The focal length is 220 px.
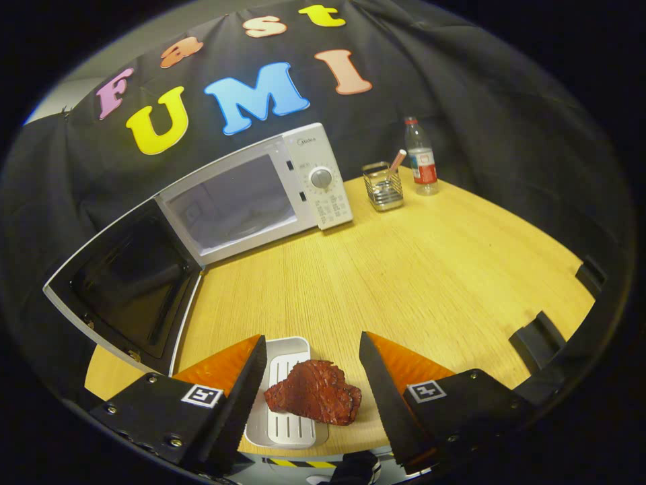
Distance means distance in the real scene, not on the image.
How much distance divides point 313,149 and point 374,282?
274 mm

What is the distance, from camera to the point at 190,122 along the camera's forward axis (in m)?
0.615

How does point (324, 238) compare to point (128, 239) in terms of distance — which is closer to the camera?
point (128, 239)

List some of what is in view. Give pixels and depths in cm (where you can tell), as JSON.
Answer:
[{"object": "wire mesh holder", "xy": [383, 186]}, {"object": "round wooden table", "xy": [413, 269], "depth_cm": 30.6}, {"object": "plastic water bottle", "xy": [421, 158]}, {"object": "white microwave", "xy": [305, 188], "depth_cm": 40.2}, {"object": "small white ridged tray", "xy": [285, 367]}]

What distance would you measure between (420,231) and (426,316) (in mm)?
202

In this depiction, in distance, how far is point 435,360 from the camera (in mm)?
179

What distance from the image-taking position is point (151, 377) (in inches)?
2.10

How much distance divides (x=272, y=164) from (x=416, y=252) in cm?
32.7

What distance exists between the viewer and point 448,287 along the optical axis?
0.844 feet

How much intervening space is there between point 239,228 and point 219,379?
19.73 inches

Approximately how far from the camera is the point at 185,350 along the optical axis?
269 mm

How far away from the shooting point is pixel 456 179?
2.380ft

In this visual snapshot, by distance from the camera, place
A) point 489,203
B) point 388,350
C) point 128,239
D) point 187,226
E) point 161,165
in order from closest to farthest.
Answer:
point 388,350 < point 128,239 < point 489,203 < point 187,226 < point 161,165

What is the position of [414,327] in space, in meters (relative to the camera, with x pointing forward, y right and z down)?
(0.226, 0.109, 0.112)

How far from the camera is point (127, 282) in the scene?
22.9 cm

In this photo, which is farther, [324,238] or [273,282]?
[324,238]

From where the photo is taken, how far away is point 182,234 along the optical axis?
0.431 m

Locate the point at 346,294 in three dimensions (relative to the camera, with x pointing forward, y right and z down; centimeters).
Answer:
(30.4, 3.4, 8.3)
